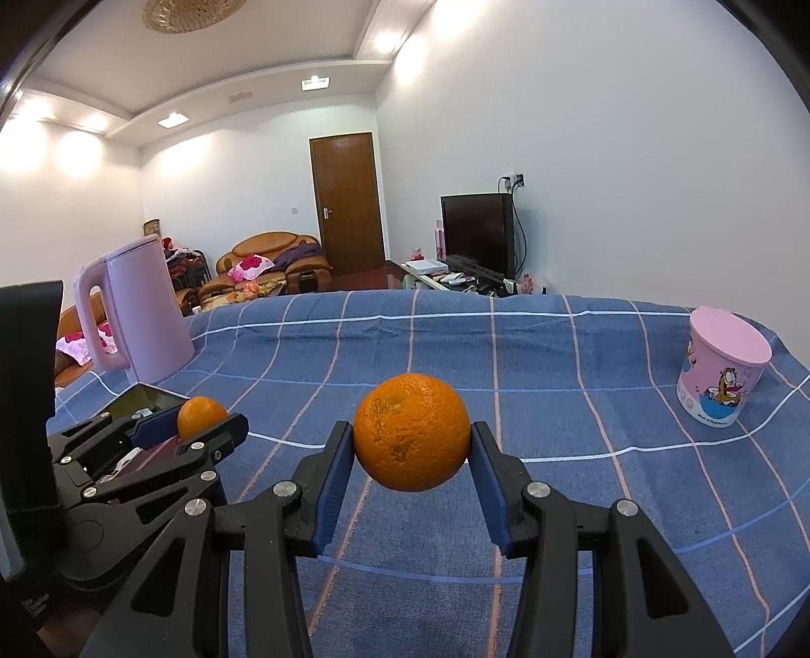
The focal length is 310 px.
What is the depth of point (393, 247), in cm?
414.2
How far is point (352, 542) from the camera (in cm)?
15.8
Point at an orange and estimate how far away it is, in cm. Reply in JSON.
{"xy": [411, 423], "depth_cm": 10.2}
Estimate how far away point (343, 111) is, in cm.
337.2
